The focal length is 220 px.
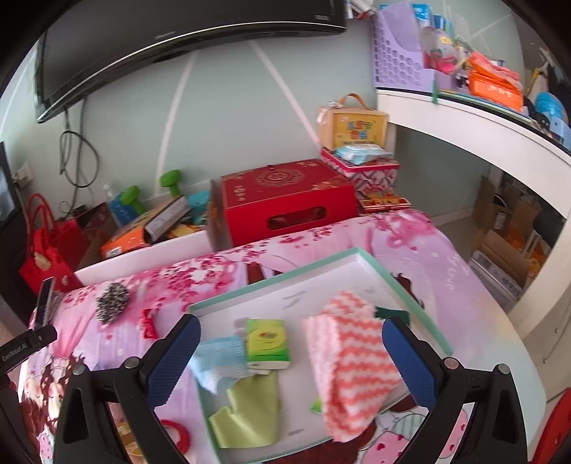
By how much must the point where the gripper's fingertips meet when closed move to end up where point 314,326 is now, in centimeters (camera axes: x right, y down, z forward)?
(2.7, 4.7, 10.7)

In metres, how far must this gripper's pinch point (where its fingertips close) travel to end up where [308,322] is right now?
0.131

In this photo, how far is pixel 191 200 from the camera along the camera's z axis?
61.2 cm

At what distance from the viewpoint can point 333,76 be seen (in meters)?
0.547

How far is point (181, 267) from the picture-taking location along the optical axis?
410 mm

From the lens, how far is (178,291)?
0.360 m

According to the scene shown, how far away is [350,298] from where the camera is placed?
27.5cm

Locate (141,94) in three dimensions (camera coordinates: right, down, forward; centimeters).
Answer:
(-44.7, -47.7, 42.1)

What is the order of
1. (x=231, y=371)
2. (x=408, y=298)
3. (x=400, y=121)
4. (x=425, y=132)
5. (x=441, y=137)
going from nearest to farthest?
(x=231, y=371) → (x=408, y=298) → (x=441, y=137) → (x=425, y=132) → (x=400, y=121)

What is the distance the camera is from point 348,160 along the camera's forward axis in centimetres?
57.5

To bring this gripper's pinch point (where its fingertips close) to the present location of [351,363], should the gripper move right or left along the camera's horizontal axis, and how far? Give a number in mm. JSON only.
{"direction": "right", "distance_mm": 60}

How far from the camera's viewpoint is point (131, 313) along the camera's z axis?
0.322 meters

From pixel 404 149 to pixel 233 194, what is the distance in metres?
0.768

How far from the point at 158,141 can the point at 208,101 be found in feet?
0.652

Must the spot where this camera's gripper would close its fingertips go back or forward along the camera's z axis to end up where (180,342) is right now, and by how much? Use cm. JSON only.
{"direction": "back", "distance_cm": 4.6}

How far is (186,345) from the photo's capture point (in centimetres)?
8.9

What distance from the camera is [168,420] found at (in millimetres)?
178

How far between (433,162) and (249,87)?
3.044 feet

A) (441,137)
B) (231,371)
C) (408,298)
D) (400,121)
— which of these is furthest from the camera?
(400,121)

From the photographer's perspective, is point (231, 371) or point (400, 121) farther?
point (400, 121)

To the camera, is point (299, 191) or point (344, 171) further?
point (344, 171)

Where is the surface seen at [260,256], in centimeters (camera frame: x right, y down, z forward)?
(-5.5, 0.8, 41.3)

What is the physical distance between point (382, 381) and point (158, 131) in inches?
31.08

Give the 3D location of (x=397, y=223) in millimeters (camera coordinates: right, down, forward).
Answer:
(244, -64, 449)

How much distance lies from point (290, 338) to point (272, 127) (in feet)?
2.048

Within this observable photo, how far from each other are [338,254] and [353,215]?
24.7cm

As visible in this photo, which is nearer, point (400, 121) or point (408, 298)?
point (408, 298)
